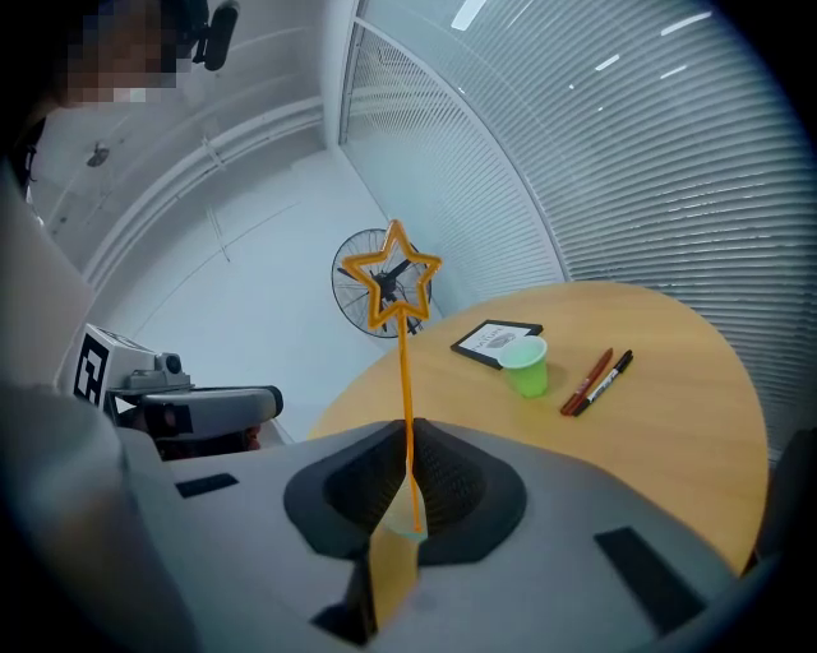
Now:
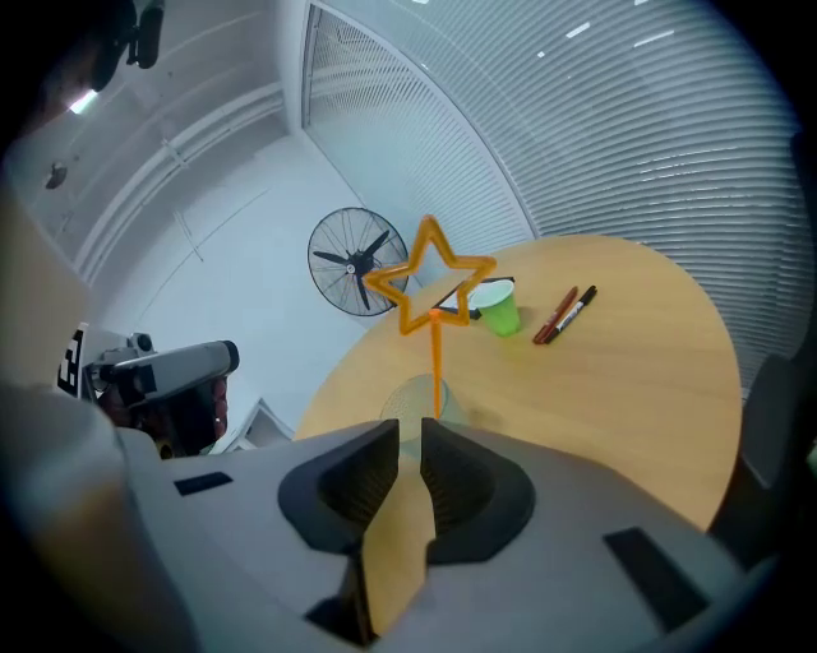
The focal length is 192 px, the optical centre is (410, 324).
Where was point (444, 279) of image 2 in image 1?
[467, 313]
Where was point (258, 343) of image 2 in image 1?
[273, 350]
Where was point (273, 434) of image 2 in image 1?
[280, 442]
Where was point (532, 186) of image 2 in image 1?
[563, 220]
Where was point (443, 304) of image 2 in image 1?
[464, 343]
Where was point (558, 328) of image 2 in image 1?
[589, 399]
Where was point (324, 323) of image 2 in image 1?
[341, 339]
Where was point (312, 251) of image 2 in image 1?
[336, 268]
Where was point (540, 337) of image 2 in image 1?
[569, 407]
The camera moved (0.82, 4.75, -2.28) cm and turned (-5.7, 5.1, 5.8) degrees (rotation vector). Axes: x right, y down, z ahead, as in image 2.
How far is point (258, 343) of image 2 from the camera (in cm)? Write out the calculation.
Same point in image 1: (273, 350)
Lens distortion: too large to triangulate
Estimated depth ≈ 138.9 cm
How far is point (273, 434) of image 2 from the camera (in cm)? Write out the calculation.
Same point in image 1: (280, 442)
Lens distortion: too large to triangulate
Estimated depth ≈ 139.1 cm
